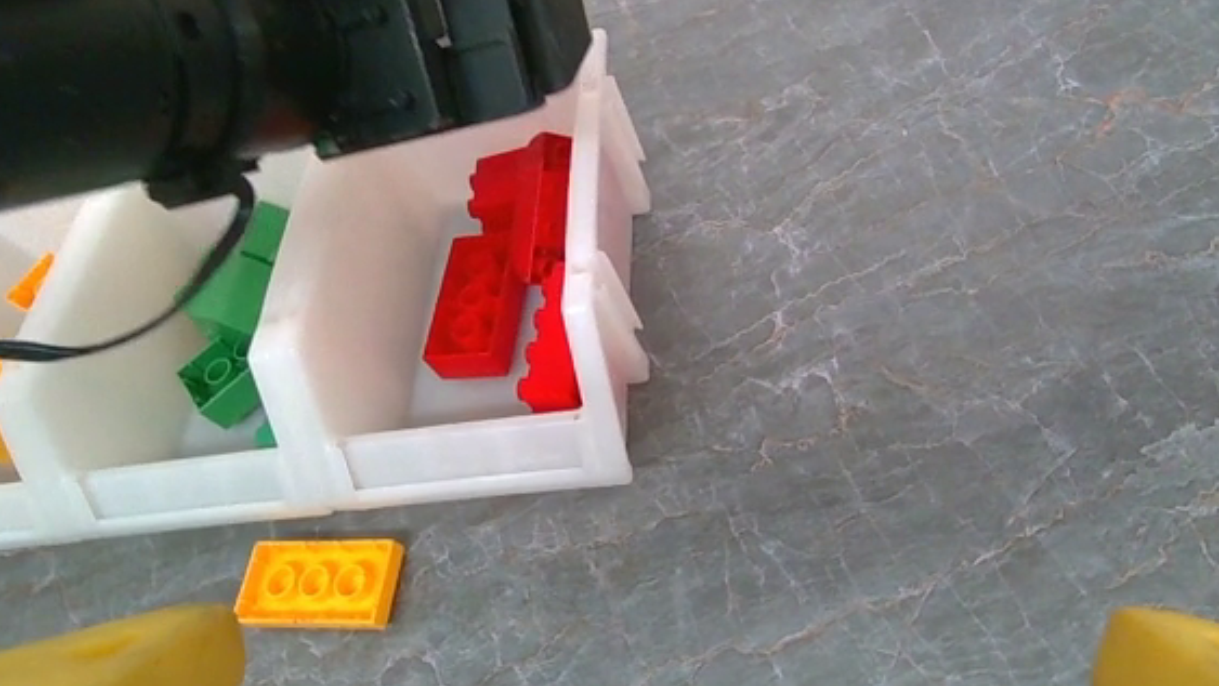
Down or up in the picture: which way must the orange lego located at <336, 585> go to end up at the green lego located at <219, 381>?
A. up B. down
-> A.
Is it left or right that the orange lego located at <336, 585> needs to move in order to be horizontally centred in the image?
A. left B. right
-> B.
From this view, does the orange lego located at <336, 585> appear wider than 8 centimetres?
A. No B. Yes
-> A.
